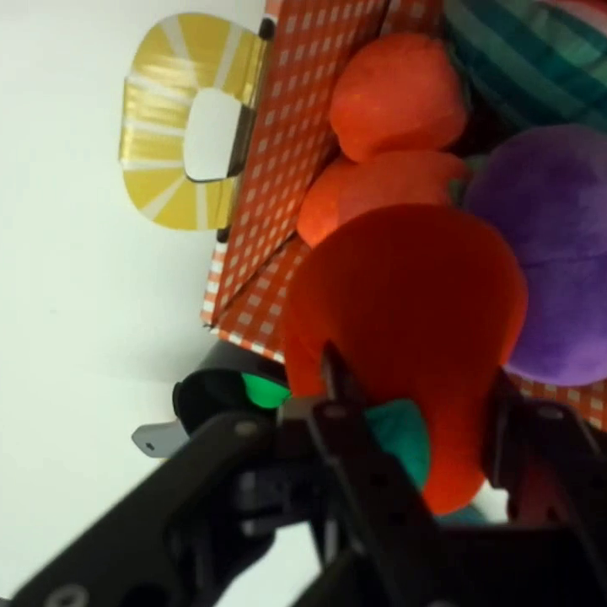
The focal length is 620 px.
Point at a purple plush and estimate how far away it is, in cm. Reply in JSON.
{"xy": [565, 190], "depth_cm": 19.0}
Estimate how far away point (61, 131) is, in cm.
35.9
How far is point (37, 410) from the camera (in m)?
0.517
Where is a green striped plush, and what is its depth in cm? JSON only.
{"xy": [557, 77], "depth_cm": 21.3}
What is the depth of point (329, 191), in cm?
27.3
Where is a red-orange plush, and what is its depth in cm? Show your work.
Location: (407, 287)
Endpoints: (281, 319), (495, 374)
Size in the image = sqrt((495 - 281)^2 + (374 - 319)^2) = 221 px
Physical size: about 5.8 cm
Depth = focal length * physical size / size in the image = 620 * 5.8 / 221 = 16.3 cm
